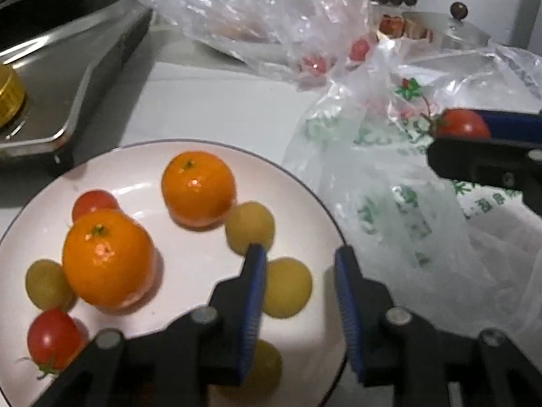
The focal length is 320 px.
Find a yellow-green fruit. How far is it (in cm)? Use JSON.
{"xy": [248, 223], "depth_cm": 14.7}
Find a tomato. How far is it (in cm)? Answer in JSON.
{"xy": [94, 199], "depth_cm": 14.3}
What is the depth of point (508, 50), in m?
0.284
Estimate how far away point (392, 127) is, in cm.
26.8
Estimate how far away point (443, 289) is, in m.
0.153
